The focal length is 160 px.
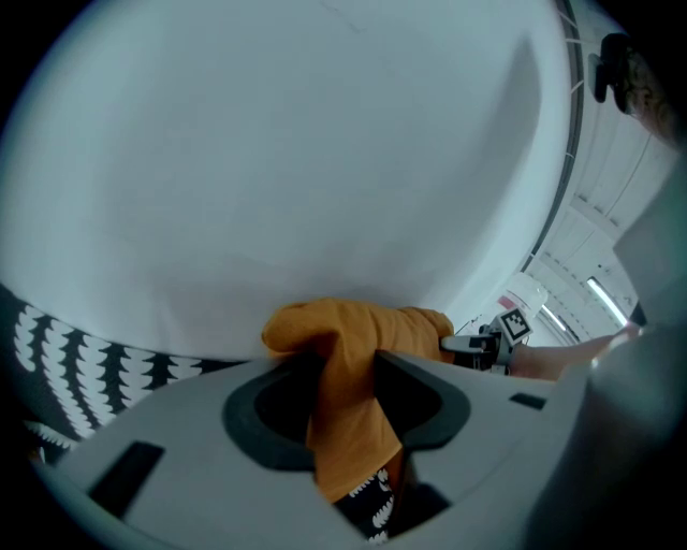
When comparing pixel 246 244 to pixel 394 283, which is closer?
pixel 246 244

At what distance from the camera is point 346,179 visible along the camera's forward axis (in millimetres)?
118

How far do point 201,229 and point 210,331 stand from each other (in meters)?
0.11

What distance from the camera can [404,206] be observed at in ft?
0.53

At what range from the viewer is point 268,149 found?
0.268 feet

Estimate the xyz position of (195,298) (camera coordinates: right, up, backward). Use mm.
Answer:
(-129, -21, -110)

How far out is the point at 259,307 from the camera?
0.15m

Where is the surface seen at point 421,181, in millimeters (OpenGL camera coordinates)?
(82, 99, -150)

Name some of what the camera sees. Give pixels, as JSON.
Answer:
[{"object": "orange pillow", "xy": [354, 333]}]

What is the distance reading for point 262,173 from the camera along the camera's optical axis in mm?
89

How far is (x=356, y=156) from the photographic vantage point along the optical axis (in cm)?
10.9

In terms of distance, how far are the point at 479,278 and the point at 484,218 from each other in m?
0.38

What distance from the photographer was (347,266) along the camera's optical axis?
0.17m

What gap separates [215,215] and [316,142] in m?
0.08

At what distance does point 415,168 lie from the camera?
5.43 inches

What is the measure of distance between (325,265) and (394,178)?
0.11 m

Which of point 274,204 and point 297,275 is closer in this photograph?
point 274,204

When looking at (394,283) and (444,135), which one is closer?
(444,135)
